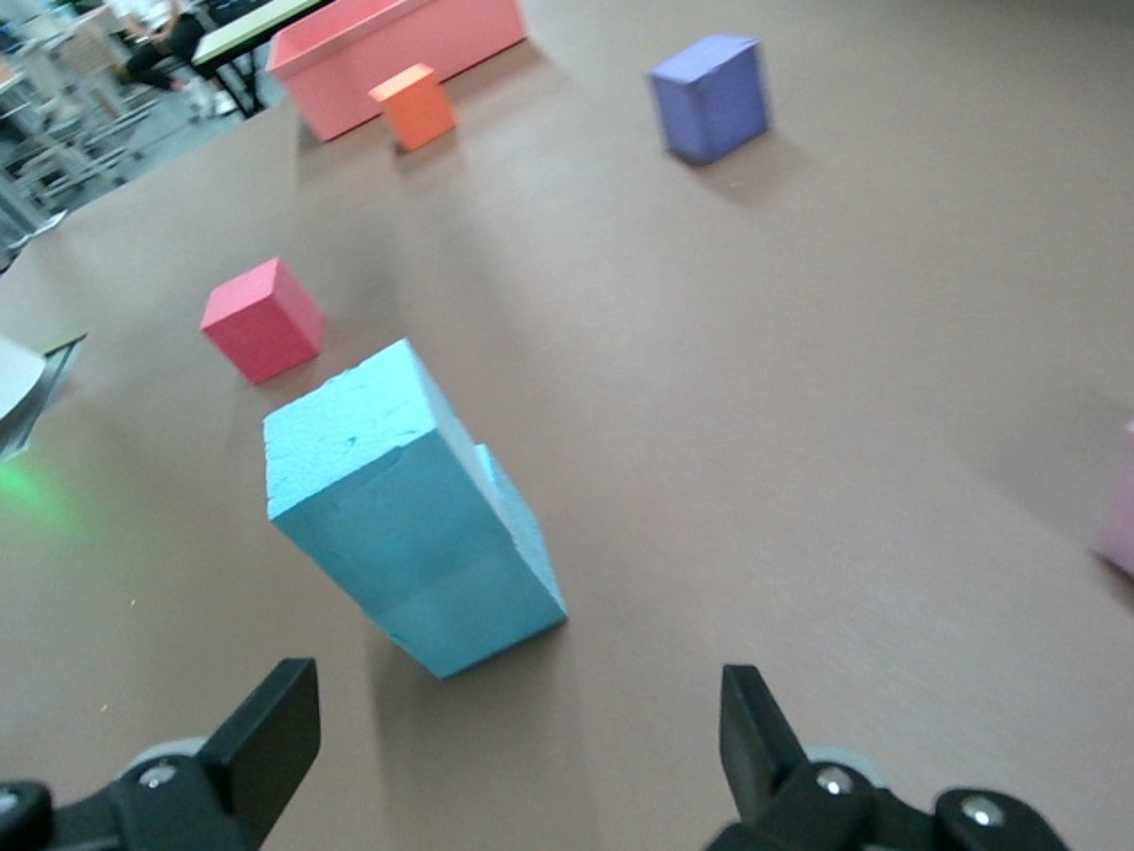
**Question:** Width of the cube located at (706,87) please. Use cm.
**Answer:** approximately 7.5 cm

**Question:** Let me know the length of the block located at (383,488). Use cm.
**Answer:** approximately 13.0 cm

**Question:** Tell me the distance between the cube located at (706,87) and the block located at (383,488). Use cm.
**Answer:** approximately 38.1 cm

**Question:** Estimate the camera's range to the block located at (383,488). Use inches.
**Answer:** approximately 8.6 in

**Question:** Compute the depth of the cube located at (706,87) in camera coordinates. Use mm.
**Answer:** approximately 463 mm

